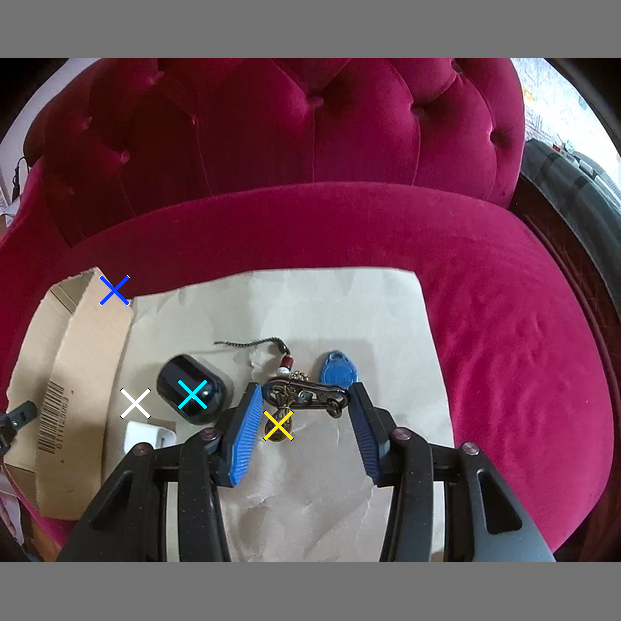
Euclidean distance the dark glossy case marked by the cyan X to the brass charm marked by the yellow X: 5.4 centimeters
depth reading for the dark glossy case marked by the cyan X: 12.5 centimeters
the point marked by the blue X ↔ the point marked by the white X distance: 10.1 centimeters
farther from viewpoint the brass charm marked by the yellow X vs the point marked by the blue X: The point marked by the blue X
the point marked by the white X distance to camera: 15.1 centimeters
